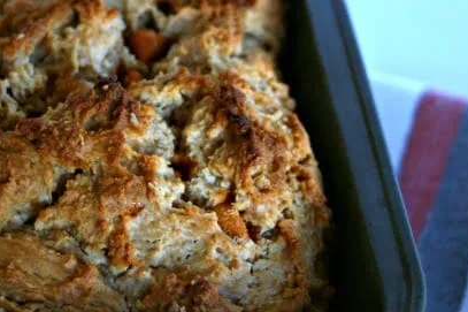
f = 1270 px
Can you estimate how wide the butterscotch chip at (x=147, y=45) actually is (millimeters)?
10 mm

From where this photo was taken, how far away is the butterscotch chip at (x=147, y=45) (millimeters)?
332 mm

